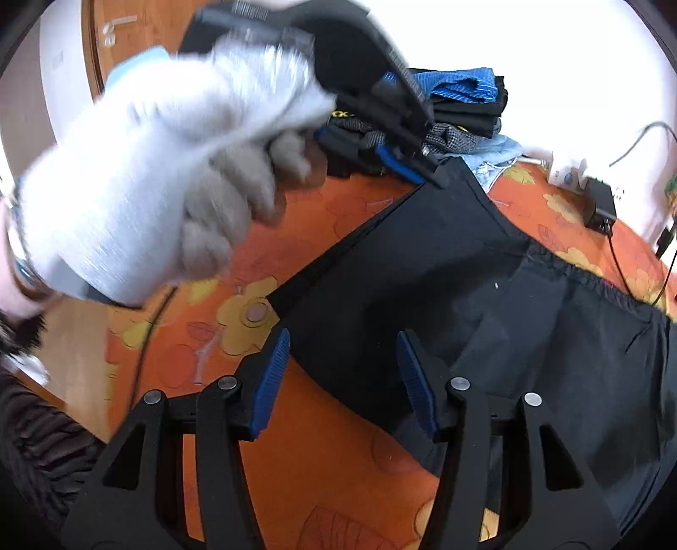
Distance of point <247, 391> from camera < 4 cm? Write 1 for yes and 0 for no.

0

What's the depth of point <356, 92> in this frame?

10.1 cm.

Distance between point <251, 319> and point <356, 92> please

15.4 cm.

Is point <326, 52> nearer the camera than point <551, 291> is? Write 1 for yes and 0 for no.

1

